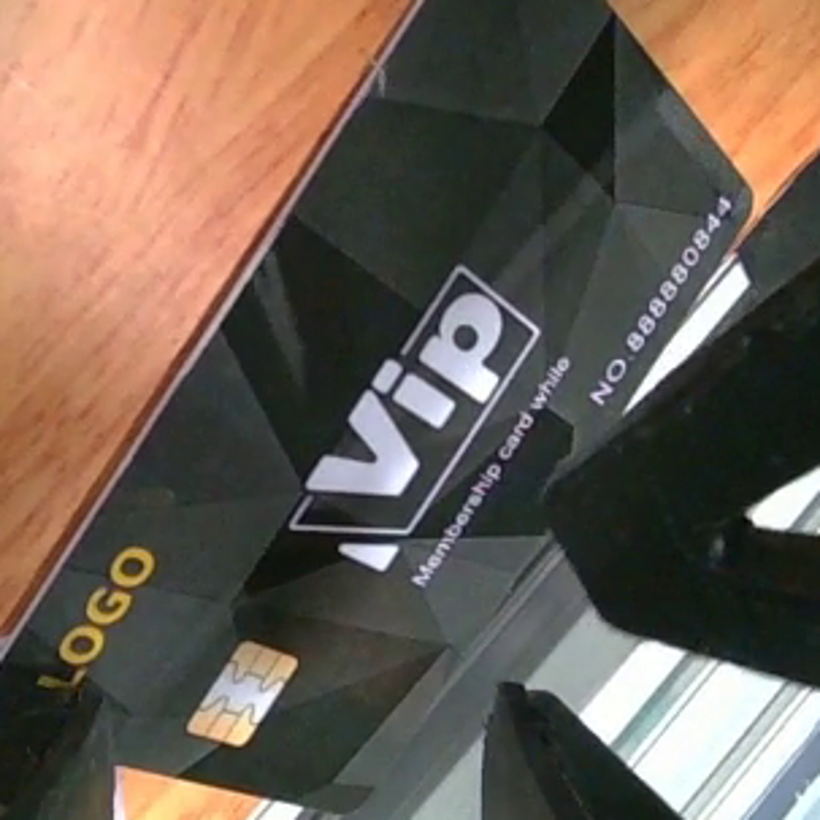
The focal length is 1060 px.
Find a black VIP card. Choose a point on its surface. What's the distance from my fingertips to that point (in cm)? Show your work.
Where the fingertips would meet: at (296, 746), depth ≈ 9.5 cm
Black VIP card: at (518, 215), depth ≈ 10.2 cm
Ahead = object depth - fingertip depth = 10.2 - 9.5 = 0.7 cm
Right of the fingertips ≈ 2.1 cm
Down from the fingertips ≈ -4.9 cm
Total distance = sqrt(ahead^2 + right^2 + down^2) = sqrt(0.7^2 + 2.1^2 + (-4.9)^2) = 5.4 cm
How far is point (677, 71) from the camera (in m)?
0.11
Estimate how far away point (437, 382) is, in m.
0.10
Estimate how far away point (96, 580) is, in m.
0.09
